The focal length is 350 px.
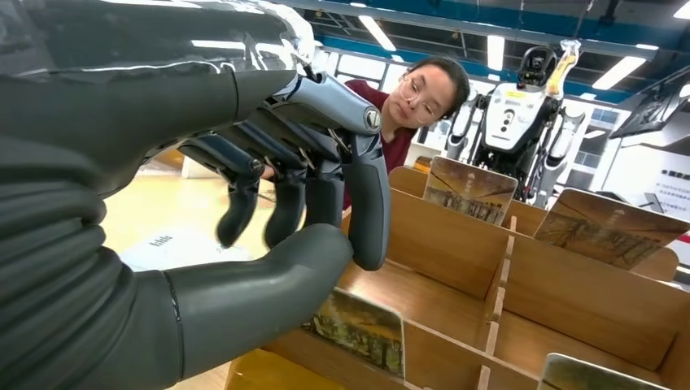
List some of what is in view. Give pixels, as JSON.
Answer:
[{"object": "box", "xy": [456, 244]}]

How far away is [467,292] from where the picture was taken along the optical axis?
245 millimetres
